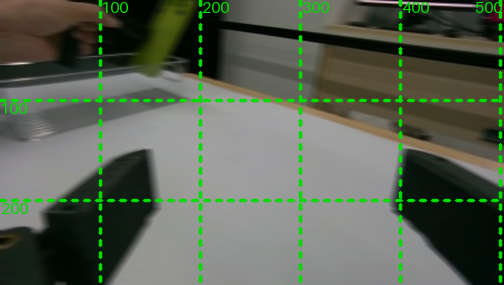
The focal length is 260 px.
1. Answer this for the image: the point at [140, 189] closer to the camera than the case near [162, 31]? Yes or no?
Yes.
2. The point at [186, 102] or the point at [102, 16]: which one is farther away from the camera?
The point at [186, 102].
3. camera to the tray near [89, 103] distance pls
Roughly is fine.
Approximately 14 inches.
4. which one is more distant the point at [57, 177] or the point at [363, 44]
The point at [363, 44].
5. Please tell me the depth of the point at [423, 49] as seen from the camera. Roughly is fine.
Approximately 35 inches.
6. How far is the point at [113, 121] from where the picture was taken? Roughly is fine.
Approximately 15 inches.
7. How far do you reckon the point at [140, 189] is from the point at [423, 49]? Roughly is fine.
Approximately 43 inches.
